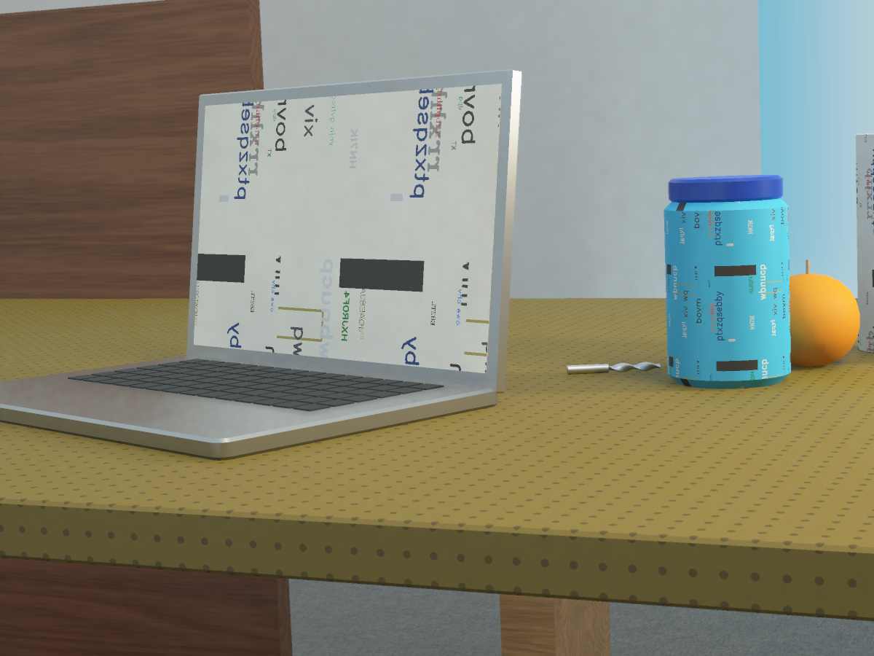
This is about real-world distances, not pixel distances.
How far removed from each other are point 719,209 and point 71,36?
145.9 cm

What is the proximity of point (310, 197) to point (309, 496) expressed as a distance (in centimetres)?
41.5

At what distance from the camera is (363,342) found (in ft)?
3.692

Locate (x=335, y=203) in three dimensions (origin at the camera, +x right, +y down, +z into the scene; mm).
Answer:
(-71, -86, 1149)

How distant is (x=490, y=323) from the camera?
1042mm

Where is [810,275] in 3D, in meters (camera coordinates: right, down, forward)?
(0.259, -0.037, 1.150)

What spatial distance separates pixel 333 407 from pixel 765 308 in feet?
0.955

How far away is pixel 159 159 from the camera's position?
226.8cm

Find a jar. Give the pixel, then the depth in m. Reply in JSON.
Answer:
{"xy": [727, 281], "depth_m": 1.060}

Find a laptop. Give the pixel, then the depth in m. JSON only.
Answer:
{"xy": [324, 273], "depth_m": 1.156}

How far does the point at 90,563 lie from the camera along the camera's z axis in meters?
0.799

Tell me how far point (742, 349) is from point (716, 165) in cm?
536.2

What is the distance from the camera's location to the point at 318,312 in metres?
1.160

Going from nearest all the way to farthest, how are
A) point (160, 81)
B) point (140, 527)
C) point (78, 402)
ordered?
1. point (140, 527)
2. point (78, 402)
3. point (160, 81)

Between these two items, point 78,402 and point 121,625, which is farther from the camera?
point 121,625

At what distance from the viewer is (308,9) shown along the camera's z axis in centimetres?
492.6

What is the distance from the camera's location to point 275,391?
1056 mm

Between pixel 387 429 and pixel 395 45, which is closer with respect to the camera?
pixel 387 429

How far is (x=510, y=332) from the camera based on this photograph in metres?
1.443
